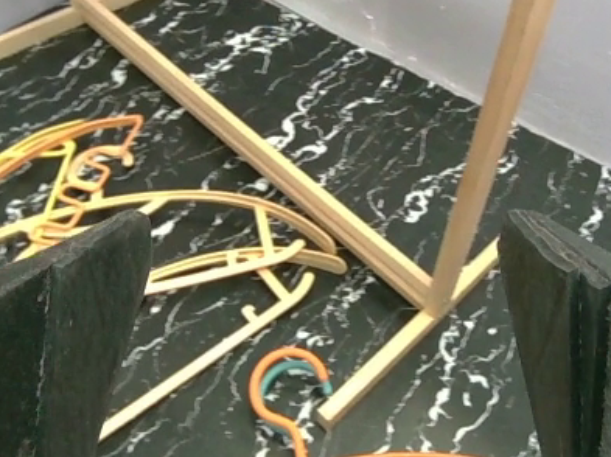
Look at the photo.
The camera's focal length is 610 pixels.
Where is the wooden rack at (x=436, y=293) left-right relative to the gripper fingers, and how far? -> 2.9 in to the right.
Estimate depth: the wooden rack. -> Roughly 19.6 in.
